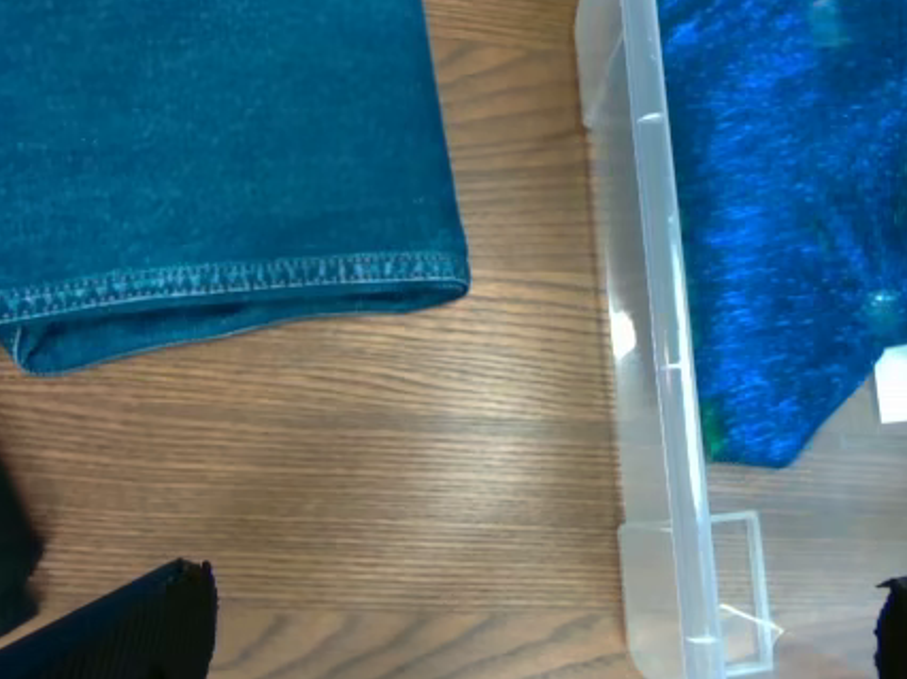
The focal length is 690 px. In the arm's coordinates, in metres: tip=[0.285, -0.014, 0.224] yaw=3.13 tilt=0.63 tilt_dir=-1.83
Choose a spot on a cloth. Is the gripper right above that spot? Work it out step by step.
Cloth: pixel (859, 207)
Spot straight below the gripper: (450, 505)
Error right in the image ≈ 0.191 m
Error up in the image ≈ 0.146 m
Image right, in the arm's axes = (cos(yaw), sin(yaw)) = (cos(3.13), sin(3.13)) = (-1.000, 0.012)
Image up, in the arm's axes = (-sin(yaw), cos(yaw)) = (-0.012, -1.000)
Move = error right * image right + error up * image up = 0.191 * (-1.000, 0.012) + 0.146 * (-0.012, -1.000) = (-0.193, -0.144) m
Target = tip + move = (0.285, -0.014) + (-0.193, -0.144) = (0.092, -0.158) m
Distance to move = sqrt((-0.193)^2 + (-0.144)^2) = 0.241 m
Lined up (within 0.02 m)? 0.241 >= 0.02, so no
